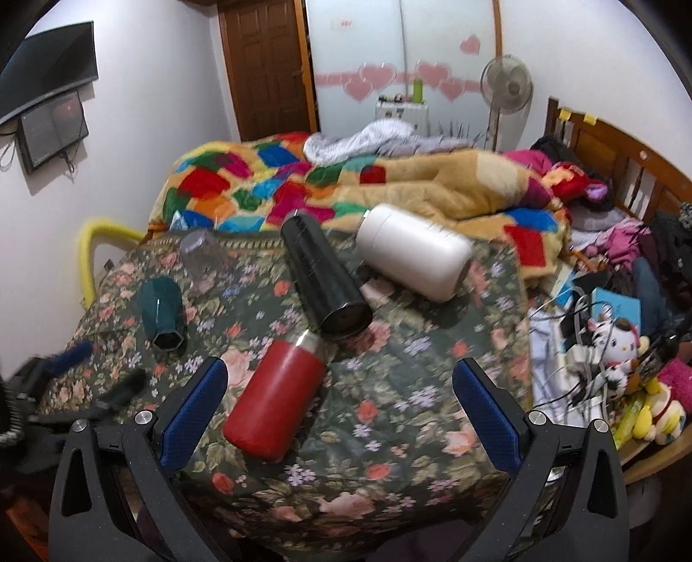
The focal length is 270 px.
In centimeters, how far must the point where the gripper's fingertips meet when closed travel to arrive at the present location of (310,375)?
10.8

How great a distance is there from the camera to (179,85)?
1.404 m

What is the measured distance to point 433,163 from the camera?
0.634m

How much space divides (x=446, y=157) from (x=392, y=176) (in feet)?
0.537

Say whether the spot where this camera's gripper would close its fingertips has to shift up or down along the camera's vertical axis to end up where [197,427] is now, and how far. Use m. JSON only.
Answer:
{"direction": "down", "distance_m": 0.018}

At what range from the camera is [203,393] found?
0.090 metres

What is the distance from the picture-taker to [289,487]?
7.57 inches

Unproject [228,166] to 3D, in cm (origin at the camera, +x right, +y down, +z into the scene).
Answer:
(-37.2, -41.0, 79.9)

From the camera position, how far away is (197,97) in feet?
5.495

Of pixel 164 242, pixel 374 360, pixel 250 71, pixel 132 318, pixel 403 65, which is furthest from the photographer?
pixel 250 71

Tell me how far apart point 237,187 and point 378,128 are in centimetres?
57.7

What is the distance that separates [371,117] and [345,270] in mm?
1986

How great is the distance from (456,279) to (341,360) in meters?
0.153

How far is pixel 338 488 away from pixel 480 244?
1.425 ft

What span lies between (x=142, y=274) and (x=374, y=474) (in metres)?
0.716

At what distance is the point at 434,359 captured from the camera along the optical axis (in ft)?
0.876

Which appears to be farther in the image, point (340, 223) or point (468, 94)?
point (468, 94)

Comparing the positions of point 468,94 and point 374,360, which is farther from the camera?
point 468,94

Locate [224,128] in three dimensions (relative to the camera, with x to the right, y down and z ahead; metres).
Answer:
(-1.171, -1.634, 2.250)

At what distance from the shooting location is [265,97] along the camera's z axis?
2132 millimetres

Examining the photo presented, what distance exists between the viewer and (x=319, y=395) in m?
0.254

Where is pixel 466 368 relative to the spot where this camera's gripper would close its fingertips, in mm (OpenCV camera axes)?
(56, 0, -25)

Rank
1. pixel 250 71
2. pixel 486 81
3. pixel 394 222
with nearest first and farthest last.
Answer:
pixel 394 222
pixel 486 81
pixel 250 71

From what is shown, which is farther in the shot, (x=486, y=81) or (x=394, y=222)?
(x=486, y=81)

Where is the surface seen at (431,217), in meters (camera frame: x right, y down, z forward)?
(0.220, -0.158, 0.580)

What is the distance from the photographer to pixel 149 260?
0.617 meters

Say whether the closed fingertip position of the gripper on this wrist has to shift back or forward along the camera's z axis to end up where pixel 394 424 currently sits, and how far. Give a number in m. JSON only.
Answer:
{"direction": "forward", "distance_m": 0.096}
